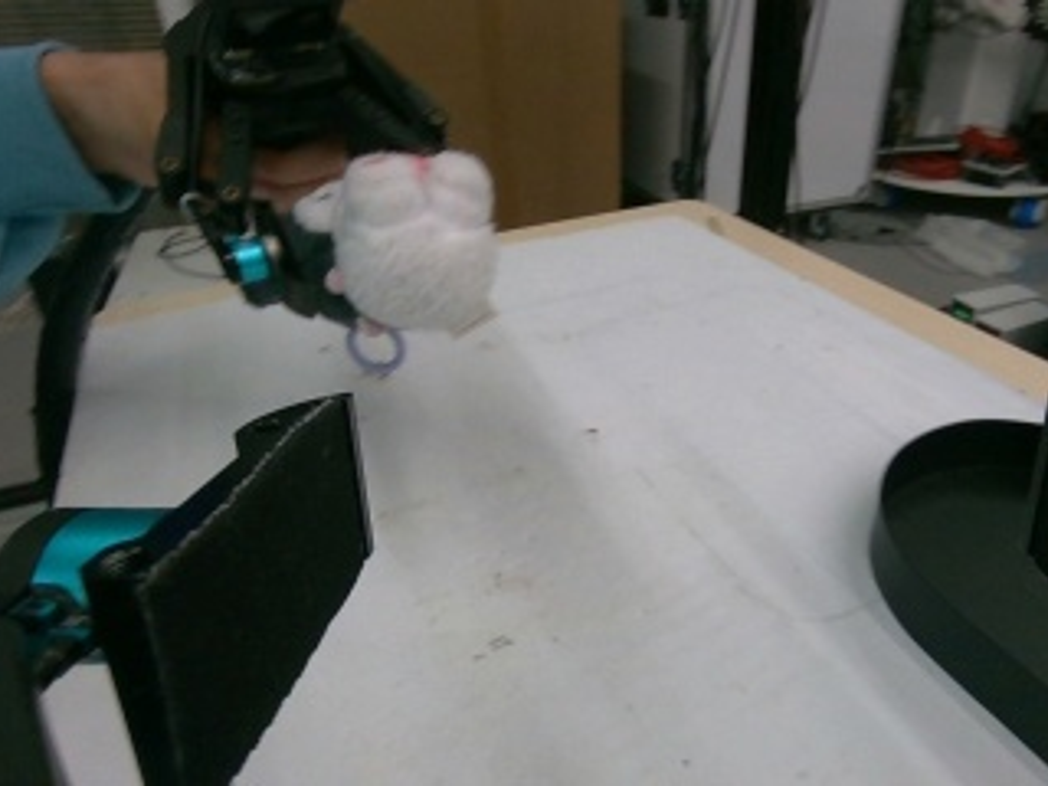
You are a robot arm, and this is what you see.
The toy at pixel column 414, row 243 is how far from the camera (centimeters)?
20.7 cm or so.

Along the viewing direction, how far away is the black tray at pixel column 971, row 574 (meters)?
Maybe 0.302 m.

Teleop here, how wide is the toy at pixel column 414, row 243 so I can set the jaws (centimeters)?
Approximately 4.7 cm.

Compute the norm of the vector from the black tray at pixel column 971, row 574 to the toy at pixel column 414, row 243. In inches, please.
Best guess: 10.2 in.

